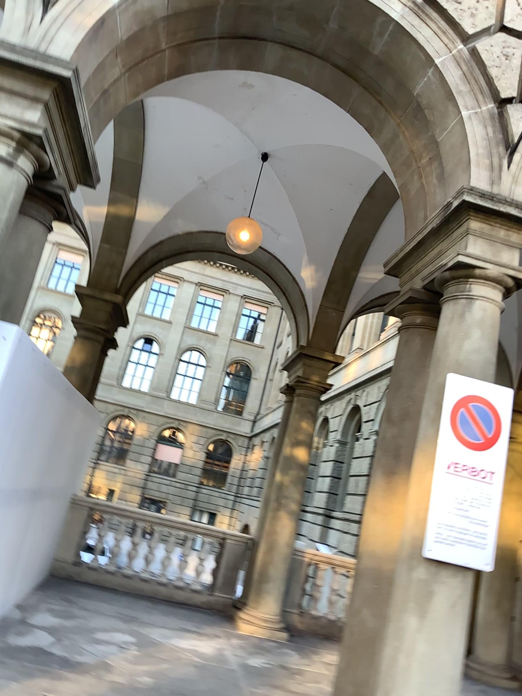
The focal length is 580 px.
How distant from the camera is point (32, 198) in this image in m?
3.76

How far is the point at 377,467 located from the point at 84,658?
2.63 meters

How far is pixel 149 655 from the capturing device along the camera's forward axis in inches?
186

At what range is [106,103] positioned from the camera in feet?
14.0

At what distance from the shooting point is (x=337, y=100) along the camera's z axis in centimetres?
489

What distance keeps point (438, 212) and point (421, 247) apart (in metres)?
0.32

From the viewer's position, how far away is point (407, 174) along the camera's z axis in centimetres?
454

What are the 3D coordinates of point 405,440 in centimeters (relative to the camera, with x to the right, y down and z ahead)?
(93, 64, 373)

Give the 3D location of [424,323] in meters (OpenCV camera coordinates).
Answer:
(1.13, -0.12, 3.99)

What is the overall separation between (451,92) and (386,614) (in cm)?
323

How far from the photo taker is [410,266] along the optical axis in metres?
4.05

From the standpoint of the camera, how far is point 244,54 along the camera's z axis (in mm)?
4574

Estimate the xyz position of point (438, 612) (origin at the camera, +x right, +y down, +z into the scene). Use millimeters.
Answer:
(921, 1406, 3000)

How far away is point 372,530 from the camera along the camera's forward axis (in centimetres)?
382

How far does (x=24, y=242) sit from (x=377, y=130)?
2.92 meters

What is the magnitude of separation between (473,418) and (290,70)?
3207 millimetres

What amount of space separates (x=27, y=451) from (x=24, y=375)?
2.95 ft

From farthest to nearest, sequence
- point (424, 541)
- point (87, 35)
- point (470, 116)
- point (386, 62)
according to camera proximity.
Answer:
point (386, 62)
point (470, 116)
point (87, 35)
point (424, 541)

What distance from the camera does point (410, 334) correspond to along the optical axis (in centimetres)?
397

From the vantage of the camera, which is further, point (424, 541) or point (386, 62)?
point (386, 62)

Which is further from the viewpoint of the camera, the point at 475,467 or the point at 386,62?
the point at 386,62

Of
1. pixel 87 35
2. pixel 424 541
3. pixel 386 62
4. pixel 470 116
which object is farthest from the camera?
pixel 386 62
